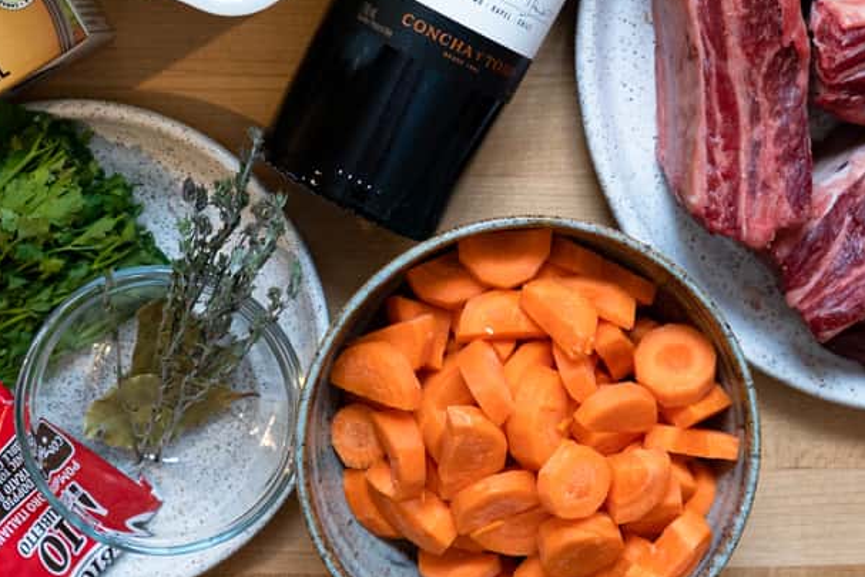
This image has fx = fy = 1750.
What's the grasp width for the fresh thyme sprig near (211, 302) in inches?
1.4
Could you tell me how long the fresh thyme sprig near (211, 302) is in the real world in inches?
4.3
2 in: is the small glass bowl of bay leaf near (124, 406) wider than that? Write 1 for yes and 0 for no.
1
